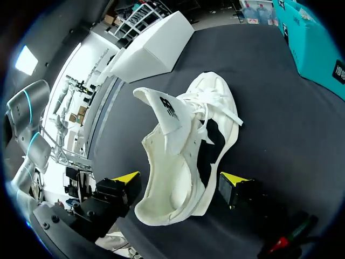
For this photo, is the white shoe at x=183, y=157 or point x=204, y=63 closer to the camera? That would be the white shoe at x=183, y=157.
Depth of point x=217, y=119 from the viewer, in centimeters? Around 16.0 cm.
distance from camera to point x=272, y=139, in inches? About 5.8 in.
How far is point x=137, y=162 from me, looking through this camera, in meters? Roughly 0.322 m from the viewpoint.
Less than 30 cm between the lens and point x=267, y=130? Yes
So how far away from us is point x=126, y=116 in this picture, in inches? 18.0 in.
